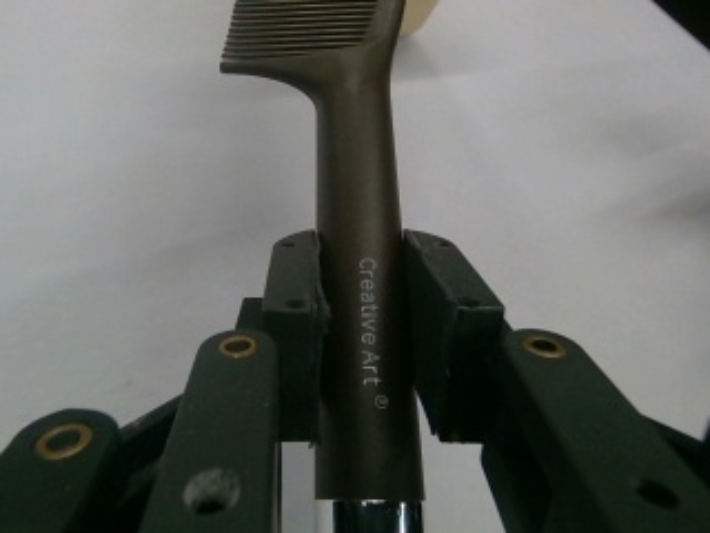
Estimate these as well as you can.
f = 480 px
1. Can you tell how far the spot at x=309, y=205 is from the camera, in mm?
199 millimeters
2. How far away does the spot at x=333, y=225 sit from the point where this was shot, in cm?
9.5 centimeters
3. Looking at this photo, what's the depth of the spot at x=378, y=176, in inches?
3.8 inches
